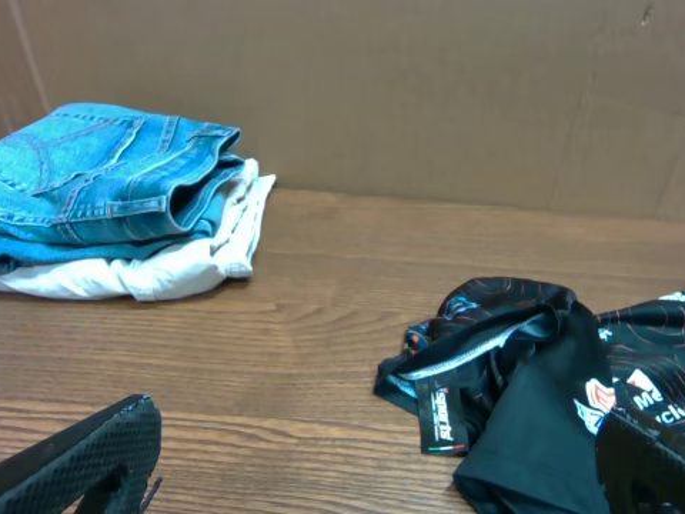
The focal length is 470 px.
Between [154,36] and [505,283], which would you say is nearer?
[505,283]

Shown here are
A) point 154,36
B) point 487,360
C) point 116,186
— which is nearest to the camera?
point 487,360

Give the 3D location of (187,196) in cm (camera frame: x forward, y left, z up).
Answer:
(42.2, 13.5, 5.3)

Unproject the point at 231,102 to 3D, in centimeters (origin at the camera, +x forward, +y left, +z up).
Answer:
(58.6, 13.5, 19.1)

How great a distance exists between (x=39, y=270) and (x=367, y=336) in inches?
10.60

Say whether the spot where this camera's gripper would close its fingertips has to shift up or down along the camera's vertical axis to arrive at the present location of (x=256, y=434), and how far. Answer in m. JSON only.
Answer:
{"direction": "down", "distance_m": 0.076}

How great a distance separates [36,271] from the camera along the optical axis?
1.287 feet

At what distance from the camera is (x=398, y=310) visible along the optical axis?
0.404 meters

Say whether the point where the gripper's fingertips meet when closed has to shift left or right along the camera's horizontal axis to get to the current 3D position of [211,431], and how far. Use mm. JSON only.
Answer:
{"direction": "left", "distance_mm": 87}

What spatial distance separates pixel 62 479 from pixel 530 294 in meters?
0.356

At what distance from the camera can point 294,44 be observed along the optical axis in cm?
53.9

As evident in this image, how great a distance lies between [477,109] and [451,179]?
95 mm

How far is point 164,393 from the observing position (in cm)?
31.9

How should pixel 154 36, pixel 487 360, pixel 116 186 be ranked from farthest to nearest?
pixel 154 36
pixel 116 186
pixel 487 360

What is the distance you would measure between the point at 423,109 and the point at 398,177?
94 mm

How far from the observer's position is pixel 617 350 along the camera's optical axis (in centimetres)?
33.7

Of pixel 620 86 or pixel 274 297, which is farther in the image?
pixel 620 86

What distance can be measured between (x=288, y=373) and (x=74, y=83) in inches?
19.47

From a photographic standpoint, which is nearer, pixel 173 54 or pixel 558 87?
pixel 558 87

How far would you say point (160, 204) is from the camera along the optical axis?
0.373m

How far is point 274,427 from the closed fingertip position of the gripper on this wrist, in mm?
219

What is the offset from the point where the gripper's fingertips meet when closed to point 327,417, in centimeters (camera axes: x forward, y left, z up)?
(20.7, 1.7, -7.0)

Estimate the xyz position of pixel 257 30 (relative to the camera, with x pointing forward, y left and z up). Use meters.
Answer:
(0.536, 0.095, 0.257)

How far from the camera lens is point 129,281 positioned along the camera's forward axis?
0.387 meters

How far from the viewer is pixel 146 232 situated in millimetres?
385

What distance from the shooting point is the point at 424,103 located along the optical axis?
0.553 m

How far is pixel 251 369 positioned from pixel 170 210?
0.141m
